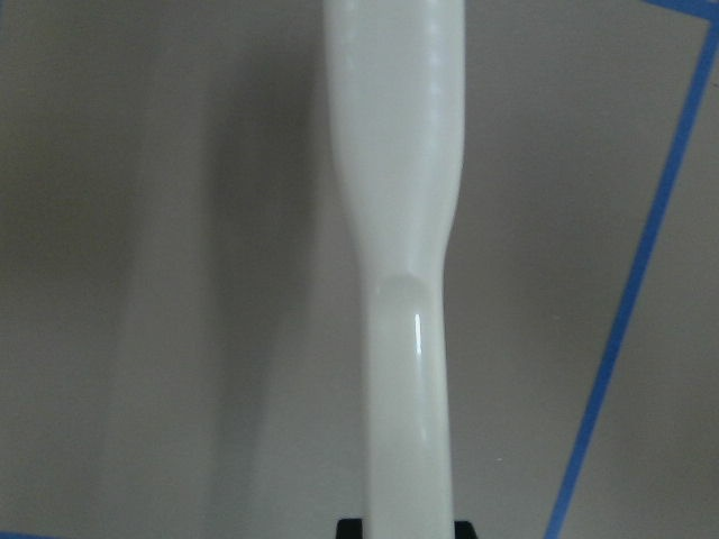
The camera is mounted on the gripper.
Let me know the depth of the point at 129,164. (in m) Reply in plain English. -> Roughly 0.287 m from the viewpoint.
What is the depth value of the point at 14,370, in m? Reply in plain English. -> The point at 14,370 sits about 0.303 m away.
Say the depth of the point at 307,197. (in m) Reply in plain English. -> The camera is 0.299 m from the point at 307,197.
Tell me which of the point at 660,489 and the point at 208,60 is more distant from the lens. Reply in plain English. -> My answer is the point at 660,489.
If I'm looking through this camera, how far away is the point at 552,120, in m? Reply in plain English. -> I'd say 0.303 m.
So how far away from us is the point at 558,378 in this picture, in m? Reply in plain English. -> It's 0.336 m away.
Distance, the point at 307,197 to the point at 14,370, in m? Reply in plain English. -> About 0.199 m.
